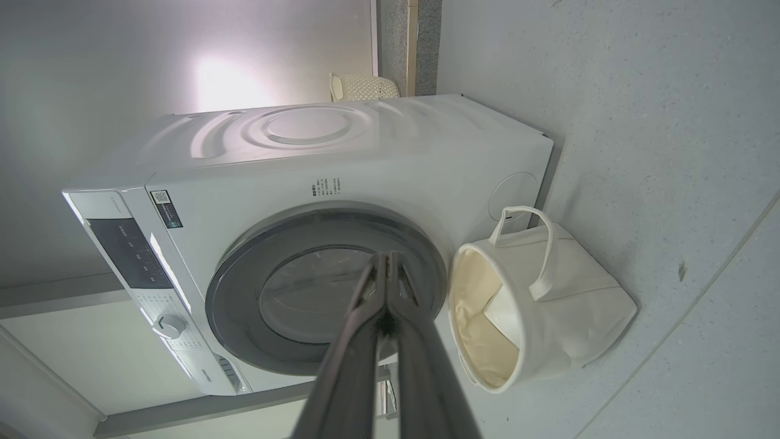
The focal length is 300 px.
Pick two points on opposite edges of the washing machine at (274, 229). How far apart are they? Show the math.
Real span ≈ 84.2 cm
Endpoints: (133, 300), (502, 115)
Span in the image = √((502 - 133)² + (300 - 115)²) = 413 px
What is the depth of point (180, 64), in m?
1.10
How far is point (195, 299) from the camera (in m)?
0.56
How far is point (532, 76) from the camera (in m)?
0.64
